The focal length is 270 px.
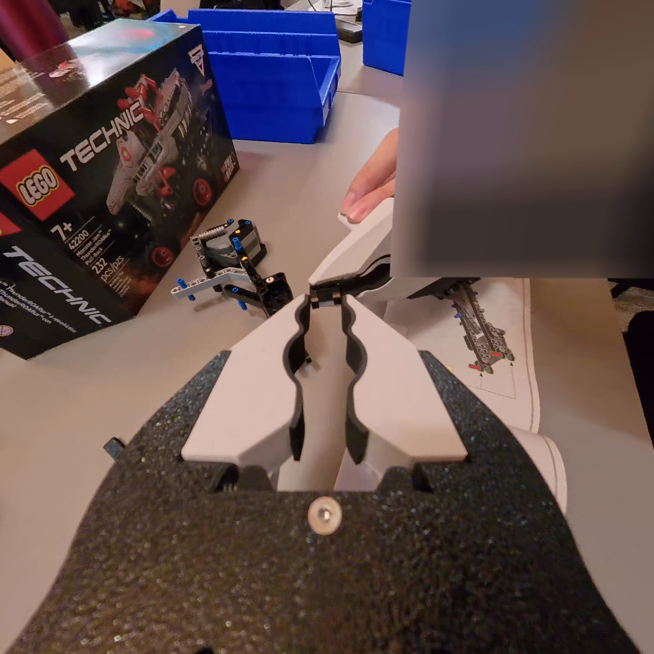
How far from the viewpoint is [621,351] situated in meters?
0.234

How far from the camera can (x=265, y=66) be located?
343 millimetres

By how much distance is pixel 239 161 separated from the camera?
1.314ft

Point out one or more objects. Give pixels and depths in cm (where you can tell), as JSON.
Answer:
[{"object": "build", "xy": [233, 258]}, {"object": "booklet", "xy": [495, 354], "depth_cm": 23.1}, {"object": "box", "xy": [106, 170], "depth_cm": 20.7}]

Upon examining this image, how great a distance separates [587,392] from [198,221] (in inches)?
16.14

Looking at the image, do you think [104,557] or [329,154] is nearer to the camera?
[104,557]

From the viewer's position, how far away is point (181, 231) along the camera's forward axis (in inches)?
11.71

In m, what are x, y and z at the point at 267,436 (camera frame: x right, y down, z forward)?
(-0.015, 0.027, 0.068)

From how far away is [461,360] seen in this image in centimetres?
22.8

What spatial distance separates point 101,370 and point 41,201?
0.130 m

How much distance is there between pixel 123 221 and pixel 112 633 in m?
0.269

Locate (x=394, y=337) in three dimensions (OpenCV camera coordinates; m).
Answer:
(0.026, 0.004, 0.104)

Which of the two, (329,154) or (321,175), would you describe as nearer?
(321,175)

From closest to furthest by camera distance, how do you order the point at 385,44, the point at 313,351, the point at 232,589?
the point at 232,589
the point at 313,351
the point at 385,44

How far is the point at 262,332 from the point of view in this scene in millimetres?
105

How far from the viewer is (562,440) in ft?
0.647

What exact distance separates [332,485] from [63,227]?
0.830 ft

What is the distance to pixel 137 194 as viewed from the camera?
236 mm
